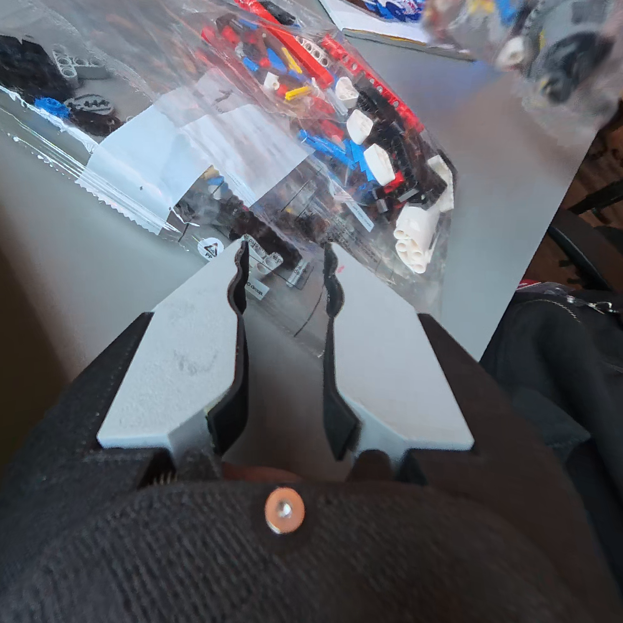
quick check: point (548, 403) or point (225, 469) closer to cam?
The nearer to the camera, of point (548, 403) and point (225, 469), is point (225, 469).
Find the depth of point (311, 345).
Along the camera's viewing axis, point (311, 345) is 17.9 cm out.
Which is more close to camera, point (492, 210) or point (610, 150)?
Looking at point (492, 210) and point (610, 150), what sits nearer the lens is point (492, 210).
